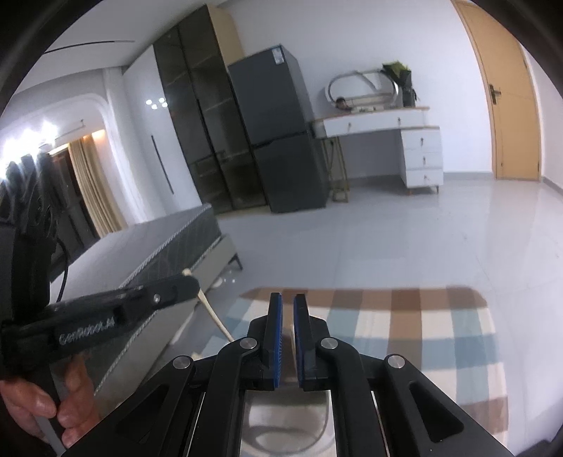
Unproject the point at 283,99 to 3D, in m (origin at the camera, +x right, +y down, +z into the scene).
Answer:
(-0.025, -1.070, 1.344)

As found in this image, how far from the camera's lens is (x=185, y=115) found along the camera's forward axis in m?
1.689

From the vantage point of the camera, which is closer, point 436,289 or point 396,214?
point 436,289

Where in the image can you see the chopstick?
[213,314]

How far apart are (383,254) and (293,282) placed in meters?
0.493

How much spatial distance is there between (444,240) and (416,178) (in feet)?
2.238

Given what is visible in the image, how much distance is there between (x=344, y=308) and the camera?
1.374 ft

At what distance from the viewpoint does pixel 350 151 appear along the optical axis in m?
1.932

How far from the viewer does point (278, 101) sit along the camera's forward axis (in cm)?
135.9

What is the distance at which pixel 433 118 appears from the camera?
4.711 feet

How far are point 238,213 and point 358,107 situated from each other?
155.7 centimetres

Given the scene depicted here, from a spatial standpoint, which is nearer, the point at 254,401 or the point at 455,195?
the point at 254,401

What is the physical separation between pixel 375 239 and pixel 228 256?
33.46 inches

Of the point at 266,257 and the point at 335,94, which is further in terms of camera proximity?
the point at 335,94

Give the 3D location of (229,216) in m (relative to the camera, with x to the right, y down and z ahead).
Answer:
(-0.600, -0.288, 2.194)

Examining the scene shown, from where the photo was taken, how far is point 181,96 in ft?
5.155

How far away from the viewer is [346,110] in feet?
5.436

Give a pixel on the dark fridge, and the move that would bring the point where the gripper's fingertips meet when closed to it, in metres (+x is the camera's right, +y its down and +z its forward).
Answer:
(278,130), offset (-0.067, -0.902, 1.364)

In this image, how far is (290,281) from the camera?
110.0 centimetres
